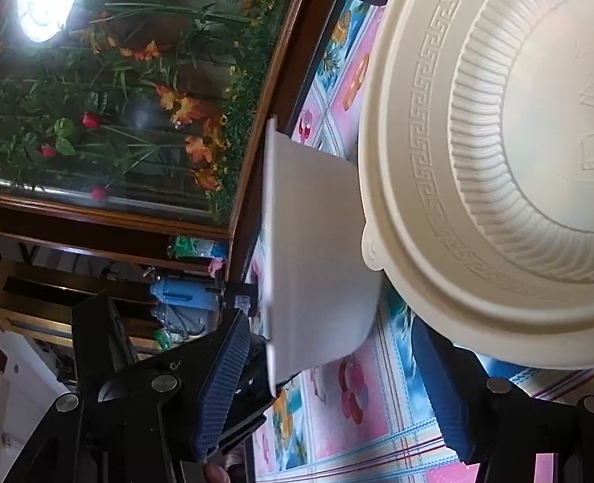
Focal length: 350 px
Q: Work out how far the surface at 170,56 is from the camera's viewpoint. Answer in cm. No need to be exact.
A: 97 centimetres
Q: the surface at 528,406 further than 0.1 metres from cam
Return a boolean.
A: false
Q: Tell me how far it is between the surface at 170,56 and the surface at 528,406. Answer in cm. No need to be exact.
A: 121 centimetres
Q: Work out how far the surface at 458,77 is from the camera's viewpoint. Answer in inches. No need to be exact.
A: 5 inches
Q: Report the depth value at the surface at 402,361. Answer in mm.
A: 160 millimetres
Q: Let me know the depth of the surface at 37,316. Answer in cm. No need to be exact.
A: 185 centimetres
